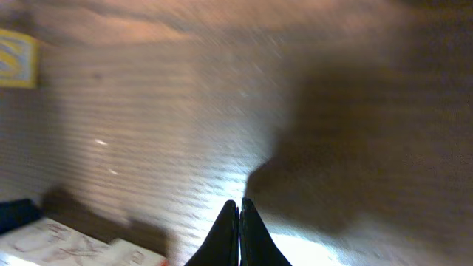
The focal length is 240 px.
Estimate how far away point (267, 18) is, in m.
0.09
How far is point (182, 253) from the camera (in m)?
0.12
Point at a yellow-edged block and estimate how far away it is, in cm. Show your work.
Position in the image: (15, 60)
Endpoints: (19, 32), (19, 87)
Apparent span = 87 - 32 = 55 px
Real span: about 3.1 cm
Depth = focal length * real span / apparent span = 240 * 3.1 / 55 = 13.5 cm
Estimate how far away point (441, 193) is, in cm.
8.0
